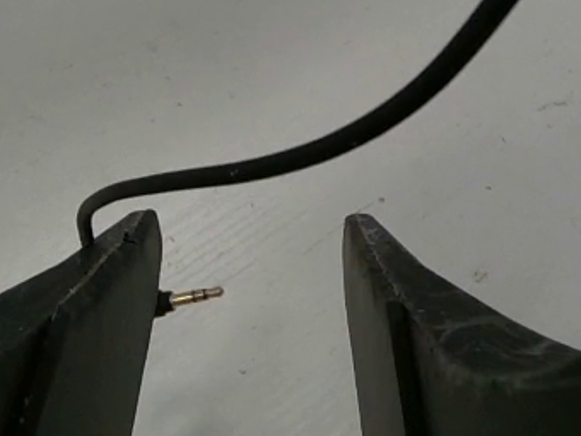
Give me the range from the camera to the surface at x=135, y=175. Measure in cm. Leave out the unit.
27.3
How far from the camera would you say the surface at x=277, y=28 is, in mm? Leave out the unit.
327
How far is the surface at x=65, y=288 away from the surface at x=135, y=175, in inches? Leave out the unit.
7.0
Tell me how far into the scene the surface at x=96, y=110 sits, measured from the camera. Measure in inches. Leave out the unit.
11.4
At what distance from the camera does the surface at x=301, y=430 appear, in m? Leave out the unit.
0.223
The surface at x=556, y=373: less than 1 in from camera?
Nope
